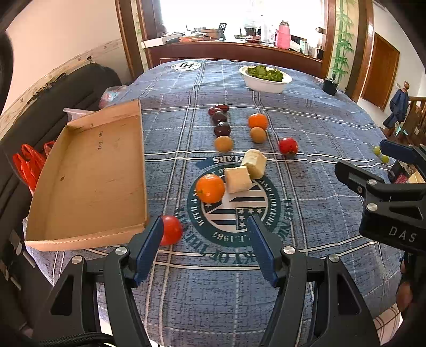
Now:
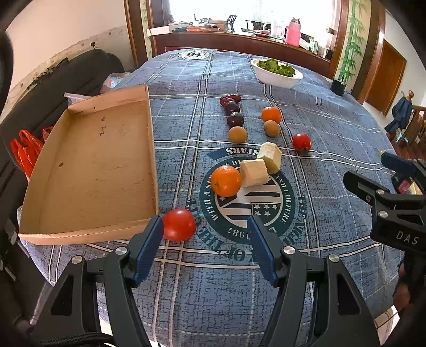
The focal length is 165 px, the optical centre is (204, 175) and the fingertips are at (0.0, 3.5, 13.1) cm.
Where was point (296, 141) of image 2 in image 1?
[282, 145]
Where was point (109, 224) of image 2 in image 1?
[106, 229]
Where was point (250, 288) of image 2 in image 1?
[234, 288]
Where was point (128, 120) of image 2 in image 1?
[123, 134]
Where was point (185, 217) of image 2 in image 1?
[172, 223]
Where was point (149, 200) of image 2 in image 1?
[141, 208]
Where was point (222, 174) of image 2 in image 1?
[206, 182]
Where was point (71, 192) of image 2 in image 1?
[72, 203]
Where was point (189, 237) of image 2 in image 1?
[176, 241]
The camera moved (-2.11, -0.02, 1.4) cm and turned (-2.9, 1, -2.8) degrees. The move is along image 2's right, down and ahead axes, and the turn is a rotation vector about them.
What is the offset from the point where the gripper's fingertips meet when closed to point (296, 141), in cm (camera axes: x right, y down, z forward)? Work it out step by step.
Same point in image 1: (282, 145)
Lens distortion: too large to triangulate
Depth ≈ 21.9 cm
Right of the camera ≈ 14.0 cm
Down from the camera ≈ -5.1 cm
From the fingertips = (right, down, depth) - fingertips = (14.0, -5.1, 21.9) - (0.0, 3.5, 13.1) = (14.0, -8.6, 8.8) cm
Between the fingers? no
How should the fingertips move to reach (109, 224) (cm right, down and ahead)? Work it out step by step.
Same point in image 1: (106, 229)
Lens distortion: too large to triangulate
Depth ≈ 15.8 cm
Right of the camera ≈ -10.8 cm
Down from the camera ≈ 5.6 cm
From the fingertips = (right, down, depth) - fingertips = (-10.8, 5.6, 15.8) - (0.0, 3.5, 13.1) = (-10.8, 2.1, 2.7) cm
Between the fingers? no
